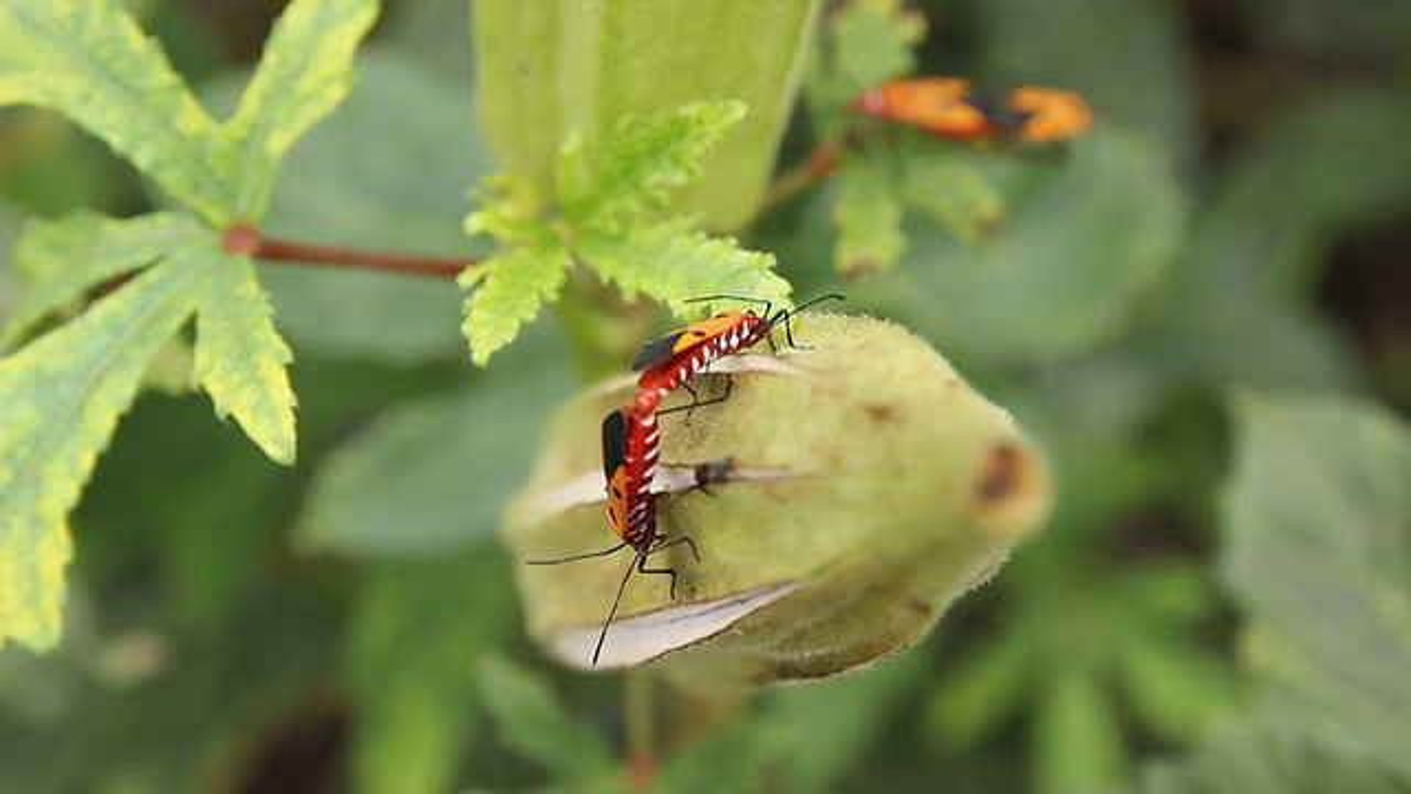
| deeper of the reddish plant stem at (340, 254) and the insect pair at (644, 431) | the reddish plant stem |
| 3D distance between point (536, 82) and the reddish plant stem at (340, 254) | 28 mm |
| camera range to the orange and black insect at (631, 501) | 225 mm |
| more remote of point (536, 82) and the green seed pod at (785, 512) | point (536, 82) |
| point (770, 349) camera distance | 225 mm |
